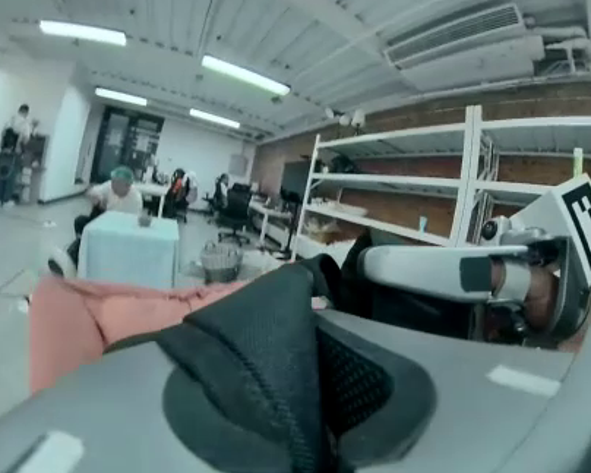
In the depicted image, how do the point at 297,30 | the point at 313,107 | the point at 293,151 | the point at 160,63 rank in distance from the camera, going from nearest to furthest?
the point at 297,30 < the point at 160,63 < the point at 313,107 < the point at 293,151

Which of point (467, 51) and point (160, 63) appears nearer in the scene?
point (467, 51)

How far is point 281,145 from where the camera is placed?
521.6cm

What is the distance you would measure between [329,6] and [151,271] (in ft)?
8.617

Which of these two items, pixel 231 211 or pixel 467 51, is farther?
pixel 231 211

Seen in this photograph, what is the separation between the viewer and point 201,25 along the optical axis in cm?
182.3

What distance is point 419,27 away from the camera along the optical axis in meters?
1.379

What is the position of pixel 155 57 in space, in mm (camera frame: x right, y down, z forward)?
(-2358, -2908, 2558)

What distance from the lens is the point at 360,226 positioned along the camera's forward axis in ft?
9.303

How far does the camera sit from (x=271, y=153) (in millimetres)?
5615

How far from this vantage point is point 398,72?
1829mm

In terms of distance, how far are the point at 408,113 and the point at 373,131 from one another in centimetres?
59.3

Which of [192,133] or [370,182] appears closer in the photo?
[370,182]

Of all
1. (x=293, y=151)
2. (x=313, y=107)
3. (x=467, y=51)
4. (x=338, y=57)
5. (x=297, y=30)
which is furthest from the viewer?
(x=293, y=151)

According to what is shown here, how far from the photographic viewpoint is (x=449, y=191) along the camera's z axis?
1.723m

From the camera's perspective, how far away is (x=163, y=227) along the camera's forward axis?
1.576 metres

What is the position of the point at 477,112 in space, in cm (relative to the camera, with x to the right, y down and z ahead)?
(133.4, -84.1, 117.8)

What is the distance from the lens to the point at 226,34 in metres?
2.000

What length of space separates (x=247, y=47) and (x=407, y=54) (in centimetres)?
204.5

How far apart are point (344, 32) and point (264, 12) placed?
0.919 m

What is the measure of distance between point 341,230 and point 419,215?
108.5 cm

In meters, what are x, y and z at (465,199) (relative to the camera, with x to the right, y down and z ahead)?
(1.180, -0.215, 1.307)

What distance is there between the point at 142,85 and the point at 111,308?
18.690ft
